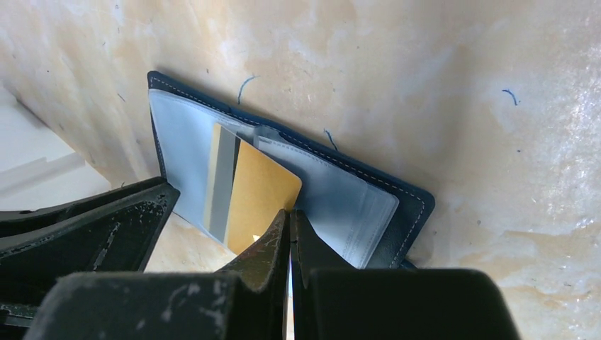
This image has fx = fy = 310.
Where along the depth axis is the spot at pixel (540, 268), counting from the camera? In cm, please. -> approximately 11.6 centimetres
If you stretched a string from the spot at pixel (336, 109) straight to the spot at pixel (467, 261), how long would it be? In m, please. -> approximately 0.086 metres
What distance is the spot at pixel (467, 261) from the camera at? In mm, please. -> approximately 130 millimetres
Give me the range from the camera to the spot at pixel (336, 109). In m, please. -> approximately 0.129 metres
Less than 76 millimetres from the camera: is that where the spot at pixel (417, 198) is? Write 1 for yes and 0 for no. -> 0
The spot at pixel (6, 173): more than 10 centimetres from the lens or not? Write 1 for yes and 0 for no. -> 1
